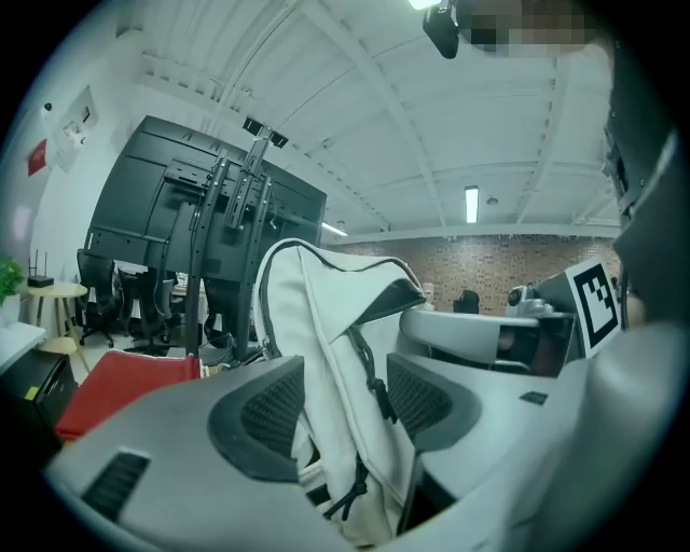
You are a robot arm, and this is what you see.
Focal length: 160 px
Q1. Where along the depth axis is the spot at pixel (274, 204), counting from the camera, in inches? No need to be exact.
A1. About 28 in.

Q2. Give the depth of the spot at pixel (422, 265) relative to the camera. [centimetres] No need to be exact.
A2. About 373 cm.

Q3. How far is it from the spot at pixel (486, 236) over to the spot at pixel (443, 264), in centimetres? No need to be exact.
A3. About 118 cm.

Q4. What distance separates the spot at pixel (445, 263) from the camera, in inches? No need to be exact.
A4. About 133 in.

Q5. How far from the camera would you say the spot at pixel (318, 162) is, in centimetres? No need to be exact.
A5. About 230 cm.

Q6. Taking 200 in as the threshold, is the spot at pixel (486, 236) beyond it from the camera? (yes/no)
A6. No.

